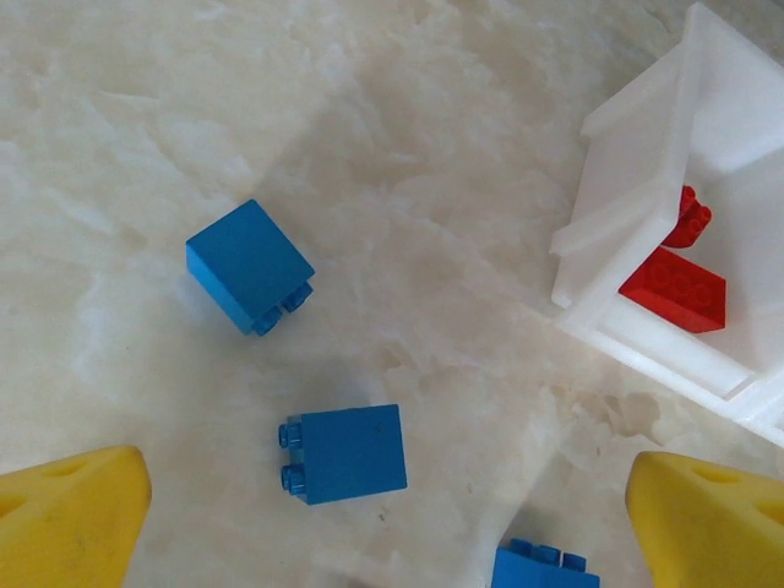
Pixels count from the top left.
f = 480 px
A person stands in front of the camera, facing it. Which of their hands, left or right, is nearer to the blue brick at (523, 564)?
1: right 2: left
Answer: 2
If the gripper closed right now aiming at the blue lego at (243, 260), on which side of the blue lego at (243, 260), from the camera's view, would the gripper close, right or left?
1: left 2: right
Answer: 2
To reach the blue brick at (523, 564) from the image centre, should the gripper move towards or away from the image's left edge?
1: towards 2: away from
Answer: 2
